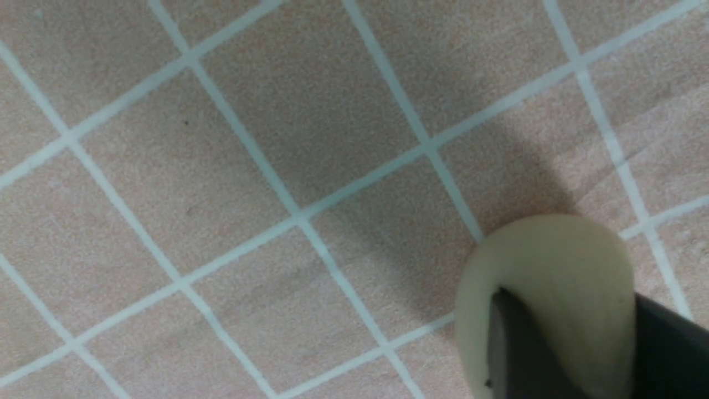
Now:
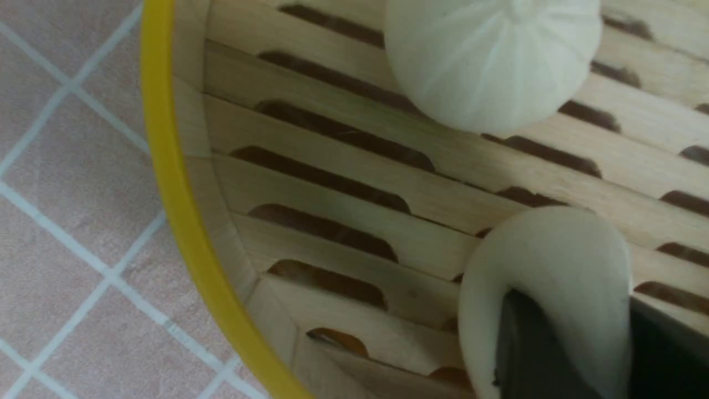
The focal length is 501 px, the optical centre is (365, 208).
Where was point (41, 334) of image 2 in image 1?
out of view
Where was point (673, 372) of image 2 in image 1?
on the gripper
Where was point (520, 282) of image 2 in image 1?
on the gripper
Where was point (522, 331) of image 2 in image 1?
on the gripper
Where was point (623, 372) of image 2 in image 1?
on the gripper
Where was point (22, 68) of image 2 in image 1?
out of view
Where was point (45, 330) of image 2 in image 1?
out of view
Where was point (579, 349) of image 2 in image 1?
on the gripper
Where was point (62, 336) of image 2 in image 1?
out of view
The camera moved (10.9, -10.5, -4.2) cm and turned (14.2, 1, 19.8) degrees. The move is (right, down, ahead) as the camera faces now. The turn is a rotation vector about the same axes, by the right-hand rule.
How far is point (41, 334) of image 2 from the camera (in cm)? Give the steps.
In image 1: out of view, so can't triangulate
Depth ≈ 16.8 cm
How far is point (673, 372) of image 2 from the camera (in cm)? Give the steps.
In image 1: it moves with the camera, so can't triangulate
Depth ≈ 8.1 cm
